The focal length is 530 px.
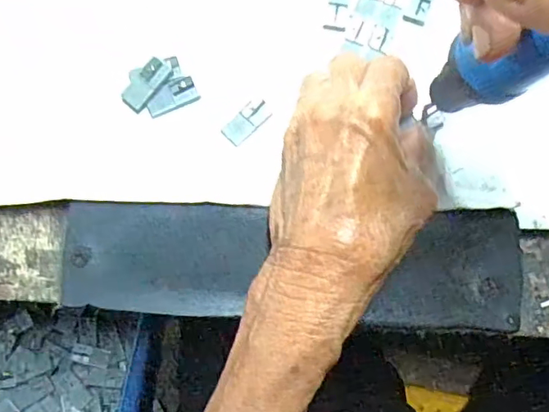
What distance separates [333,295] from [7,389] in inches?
12.17

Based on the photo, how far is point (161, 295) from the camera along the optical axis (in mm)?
242

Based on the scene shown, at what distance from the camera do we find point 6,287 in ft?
0.827

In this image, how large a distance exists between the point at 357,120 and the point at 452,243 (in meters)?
0.089

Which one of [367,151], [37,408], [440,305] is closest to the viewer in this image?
[367,151]

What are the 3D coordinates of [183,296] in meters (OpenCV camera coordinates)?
(-0.042, 0.042, 0.241)

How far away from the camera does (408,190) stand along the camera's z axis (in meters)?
0.216

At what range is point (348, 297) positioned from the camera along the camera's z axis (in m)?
0.201

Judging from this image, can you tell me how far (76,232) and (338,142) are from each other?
13.1 centimetres

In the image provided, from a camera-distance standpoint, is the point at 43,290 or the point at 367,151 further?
the point at 43,290

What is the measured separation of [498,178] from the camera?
0.874 ft

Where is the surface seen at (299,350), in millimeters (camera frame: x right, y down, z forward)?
(9, 54, 198)

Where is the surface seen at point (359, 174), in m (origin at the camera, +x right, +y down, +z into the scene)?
(0.033, -0.012, 0.202)

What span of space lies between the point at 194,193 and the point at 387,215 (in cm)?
9.7

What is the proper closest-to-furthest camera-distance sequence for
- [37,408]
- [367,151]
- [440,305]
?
1. [367,151]
2. [440,305]
3. [37,408]

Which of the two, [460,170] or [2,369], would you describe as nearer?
[460,170]

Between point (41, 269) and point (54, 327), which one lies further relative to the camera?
point (54, 327)

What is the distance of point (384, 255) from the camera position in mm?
202

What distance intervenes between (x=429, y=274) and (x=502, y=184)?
0.062 metres

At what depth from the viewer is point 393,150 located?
8.11 inches

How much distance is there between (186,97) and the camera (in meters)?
0.272

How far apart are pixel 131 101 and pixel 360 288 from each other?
0.150m

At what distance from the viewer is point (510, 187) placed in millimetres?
265
